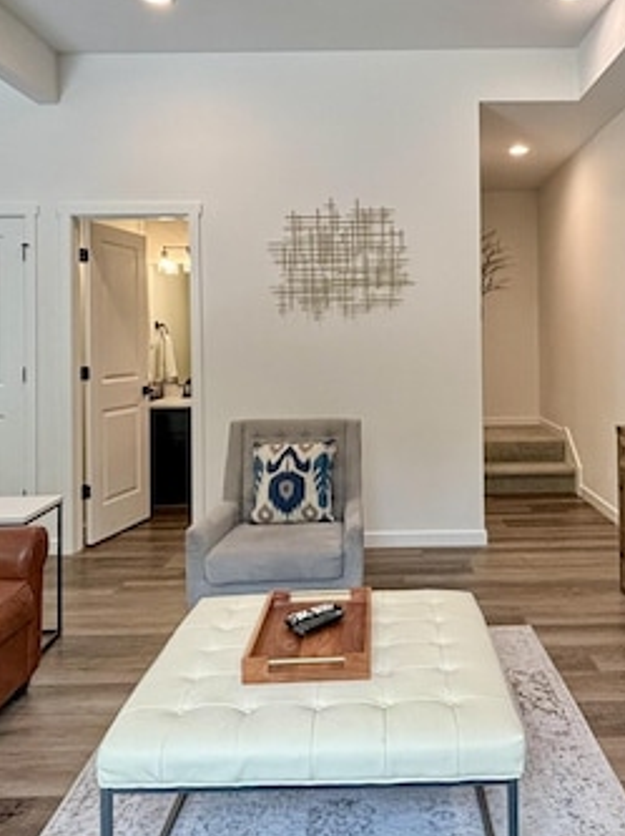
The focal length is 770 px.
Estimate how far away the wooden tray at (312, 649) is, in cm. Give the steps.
Opposite edges: (244, 650), (372, 650)
Physical size ≈ 30.8 cm
Size in the image = 372 - 244 = 128 px
Depth = focal length × physical size / size in the image = 770 × 30.8 / 128 = 185.3 cm
